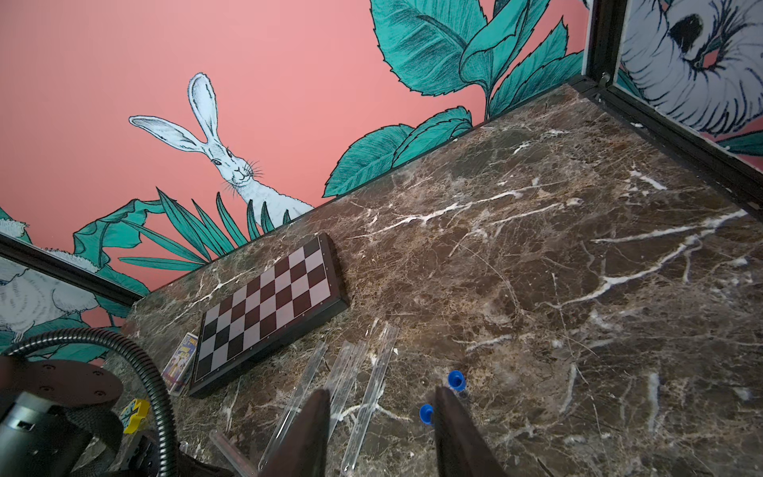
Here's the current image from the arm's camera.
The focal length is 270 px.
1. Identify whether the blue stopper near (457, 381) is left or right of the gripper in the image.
Right.
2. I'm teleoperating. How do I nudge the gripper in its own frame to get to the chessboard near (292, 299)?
Left by 5.3 inches, down by 6.6 inches and forward by 10.8 inches.
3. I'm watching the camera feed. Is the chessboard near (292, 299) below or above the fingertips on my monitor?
Above.
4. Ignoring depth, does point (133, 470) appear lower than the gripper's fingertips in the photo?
Yes.
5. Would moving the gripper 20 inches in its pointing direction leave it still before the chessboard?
No.
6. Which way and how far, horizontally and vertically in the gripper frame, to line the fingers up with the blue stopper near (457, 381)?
Right by 3.1 inches and down by 5.9 inches.
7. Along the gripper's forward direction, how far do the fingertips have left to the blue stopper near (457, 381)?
4.9 inches.
